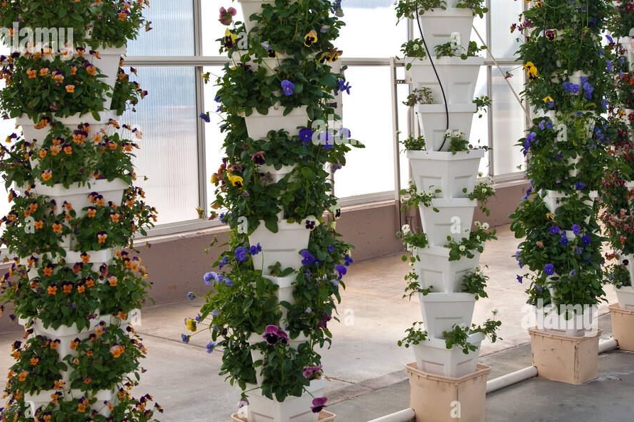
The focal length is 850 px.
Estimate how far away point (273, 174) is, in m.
2.838
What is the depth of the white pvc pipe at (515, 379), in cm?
432.4
